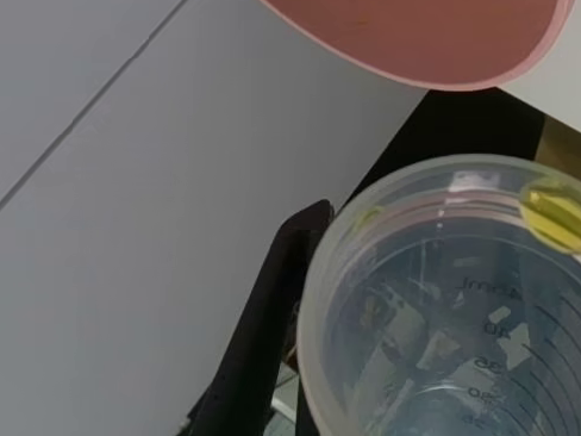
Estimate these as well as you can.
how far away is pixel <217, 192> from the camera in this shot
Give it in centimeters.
55.1 cm
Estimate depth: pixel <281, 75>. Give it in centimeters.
54.0 cm
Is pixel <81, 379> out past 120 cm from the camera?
no
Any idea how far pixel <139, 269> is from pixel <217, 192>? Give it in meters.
0.078 m
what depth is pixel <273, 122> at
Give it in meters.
0.561 m
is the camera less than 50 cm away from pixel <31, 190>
yes
